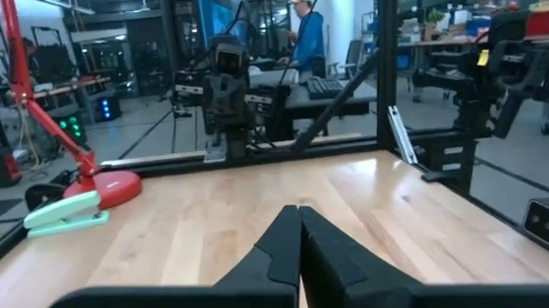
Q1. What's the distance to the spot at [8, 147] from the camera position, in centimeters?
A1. Approximately 314.1 cm.

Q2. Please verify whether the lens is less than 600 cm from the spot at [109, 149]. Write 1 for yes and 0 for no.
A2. 1

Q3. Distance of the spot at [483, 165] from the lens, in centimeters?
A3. Around 274.8 cm.

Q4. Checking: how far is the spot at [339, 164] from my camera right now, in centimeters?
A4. Looks like 72.7 cm.

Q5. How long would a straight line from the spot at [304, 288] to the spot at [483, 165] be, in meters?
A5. Roughly 3.196 m in a straight line.

